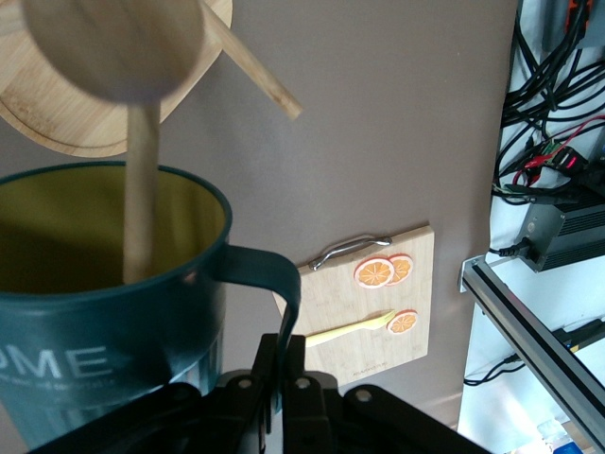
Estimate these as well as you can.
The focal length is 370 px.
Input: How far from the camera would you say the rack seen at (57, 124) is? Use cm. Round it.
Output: 31 cm
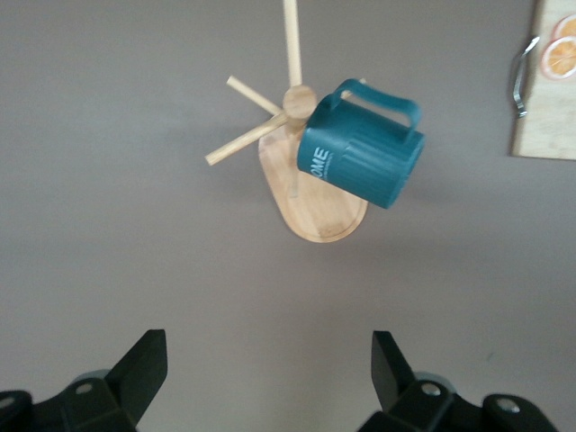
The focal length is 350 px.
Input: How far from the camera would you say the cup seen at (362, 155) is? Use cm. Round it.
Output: 30 cm
